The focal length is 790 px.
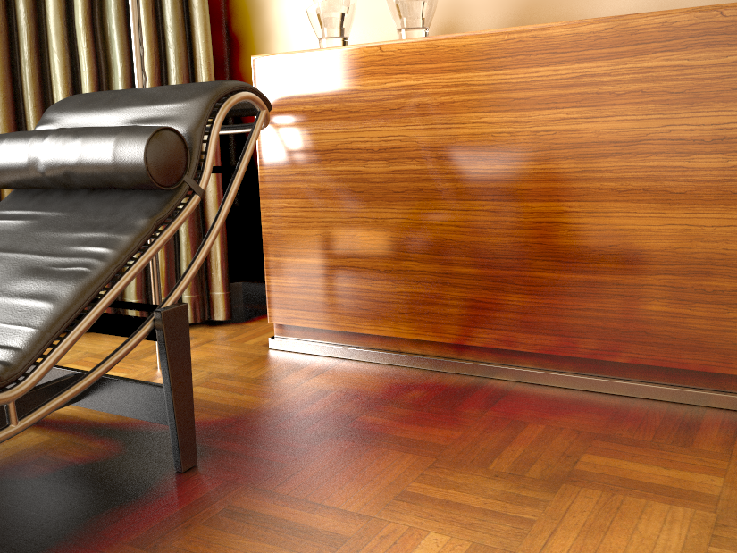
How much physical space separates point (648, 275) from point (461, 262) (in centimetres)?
47

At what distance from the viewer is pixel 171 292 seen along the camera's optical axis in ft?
5.30

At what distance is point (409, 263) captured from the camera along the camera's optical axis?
2.15 m

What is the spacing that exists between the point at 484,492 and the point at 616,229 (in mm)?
721

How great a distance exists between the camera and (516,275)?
2.00 metres

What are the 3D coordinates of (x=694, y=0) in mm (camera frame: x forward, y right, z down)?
(2062, 872, -736)

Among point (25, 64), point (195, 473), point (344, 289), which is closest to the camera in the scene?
point (195, 473)

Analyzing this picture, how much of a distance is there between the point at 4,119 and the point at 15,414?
1.59 m

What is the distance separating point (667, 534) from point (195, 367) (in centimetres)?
141

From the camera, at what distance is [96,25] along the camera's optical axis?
8.58ft

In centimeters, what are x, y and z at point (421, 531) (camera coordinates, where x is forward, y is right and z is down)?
(138, 9, 42)

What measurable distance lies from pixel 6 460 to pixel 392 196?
1119 millimetres

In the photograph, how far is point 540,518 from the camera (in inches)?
55.0

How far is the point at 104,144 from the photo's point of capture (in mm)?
1588

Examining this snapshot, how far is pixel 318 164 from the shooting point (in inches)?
88.2

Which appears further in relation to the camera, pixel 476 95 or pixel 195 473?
pixel 476 95

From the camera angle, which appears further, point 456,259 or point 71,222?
point 456,259

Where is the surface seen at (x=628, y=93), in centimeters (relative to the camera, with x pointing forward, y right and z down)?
(178, 59, -42)

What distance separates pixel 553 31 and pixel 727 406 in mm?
945

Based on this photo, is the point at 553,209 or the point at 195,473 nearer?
the point at 195,473

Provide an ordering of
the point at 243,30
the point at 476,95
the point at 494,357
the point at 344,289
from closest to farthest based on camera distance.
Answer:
the point at 476,95 → the point at 494,357 → the point at 344,289 → the point at 243,30

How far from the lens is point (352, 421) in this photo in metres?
1.87

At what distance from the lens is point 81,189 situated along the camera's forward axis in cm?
176
